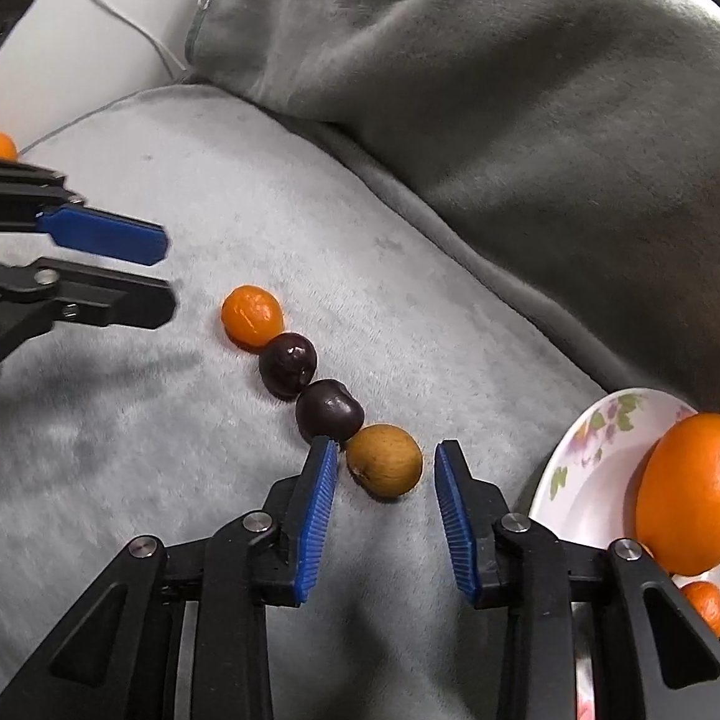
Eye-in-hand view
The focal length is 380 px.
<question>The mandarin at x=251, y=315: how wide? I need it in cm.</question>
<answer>Approximately 2.6cm.</answer>
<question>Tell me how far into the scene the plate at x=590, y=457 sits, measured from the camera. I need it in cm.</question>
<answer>14.0cm from the camera.</answer>
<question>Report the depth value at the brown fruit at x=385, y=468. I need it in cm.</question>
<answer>Close to 12.5cm.</answer>
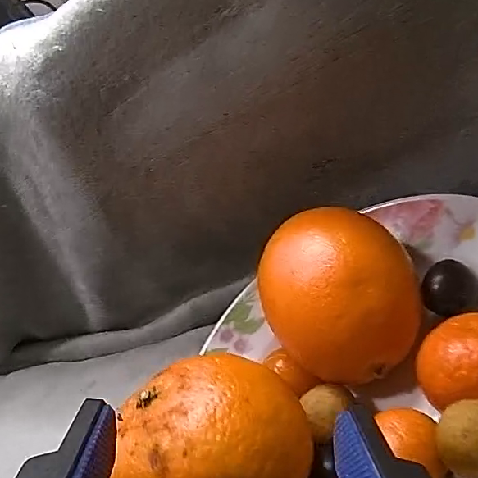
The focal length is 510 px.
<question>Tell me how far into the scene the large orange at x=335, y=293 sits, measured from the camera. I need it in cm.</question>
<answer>17.9cm from the camera.</answer>
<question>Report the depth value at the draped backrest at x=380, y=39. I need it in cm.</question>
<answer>Close to 17.2cm.</answer>
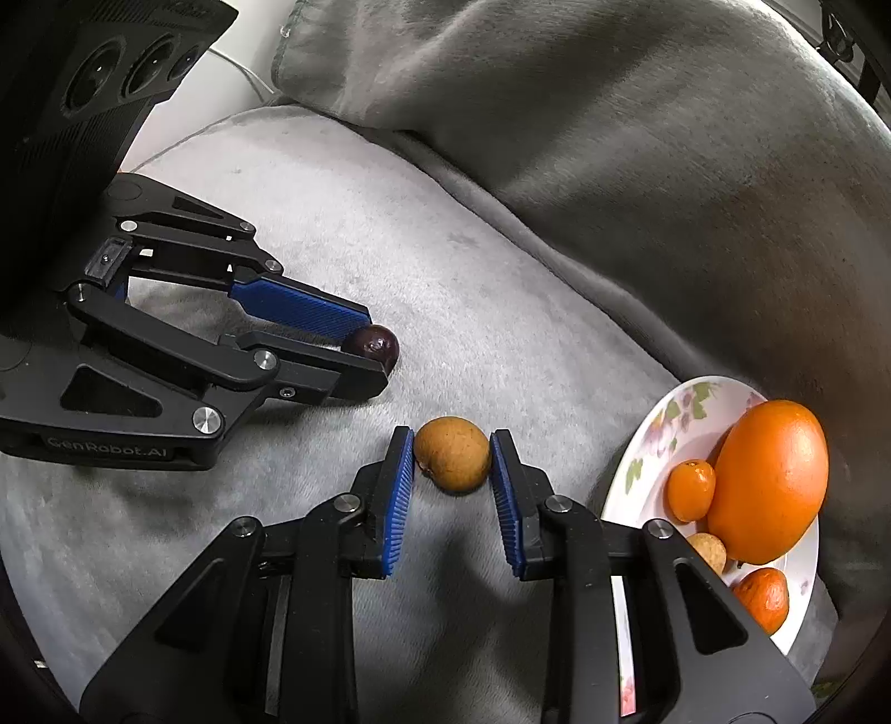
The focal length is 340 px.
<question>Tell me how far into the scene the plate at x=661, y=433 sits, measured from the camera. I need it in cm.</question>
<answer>11.5cm from the camera.</answer>
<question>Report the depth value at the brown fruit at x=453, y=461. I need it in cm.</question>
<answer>Close to 10.6cm.</answer>
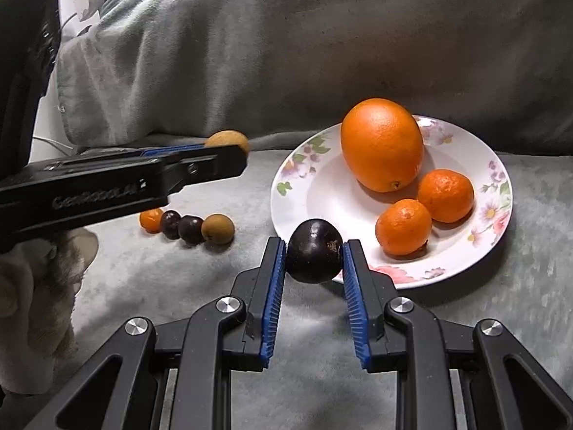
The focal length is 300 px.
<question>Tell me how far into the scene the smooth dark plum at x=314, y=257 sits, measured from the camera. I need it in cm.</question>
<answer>11.2cm from the camera.</answer>
